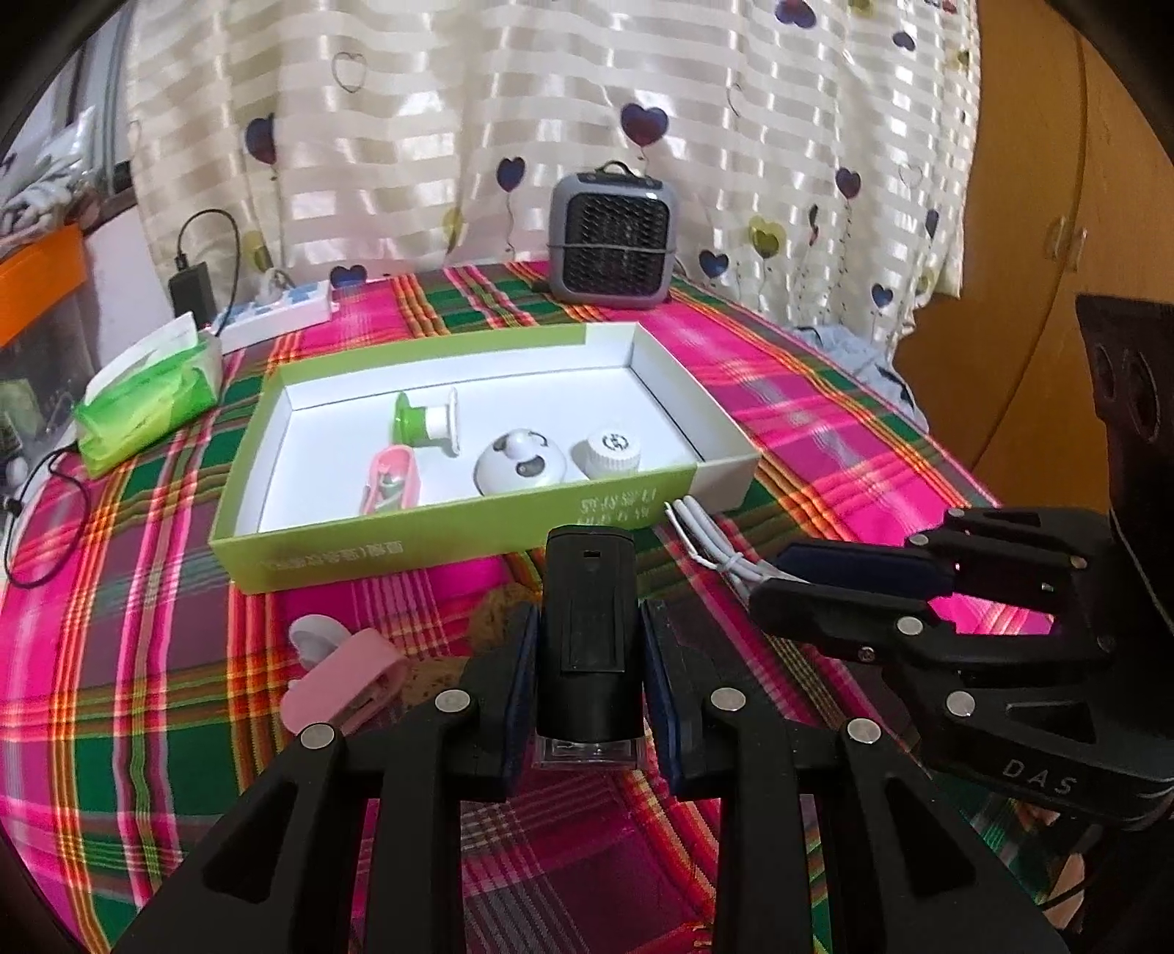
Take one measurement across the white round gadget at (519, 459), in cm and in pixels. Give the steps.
Real span: about 4.2 cm
Endpoints: (475, 467), (562, 452)
Span in pixels = sqrt((562 - 475)^2 + (467 - 452)^2) = 88 px
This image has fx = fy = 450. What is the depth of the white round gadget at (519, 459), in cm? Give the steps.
Distance from the camera = focal length * real span / span in pixels = 450 * 4.2 / 88 = 21.5 cm
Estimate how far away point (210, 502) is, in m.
0.18
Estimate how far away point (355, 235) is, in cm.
39.6
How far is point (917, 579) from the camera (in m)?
0.11
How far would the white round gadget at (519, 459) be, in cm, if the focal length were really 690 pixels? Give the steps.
Distance from the camera = focal length * real span / span in pixels = 690 * 4.2 / 88 = 32.9 cm
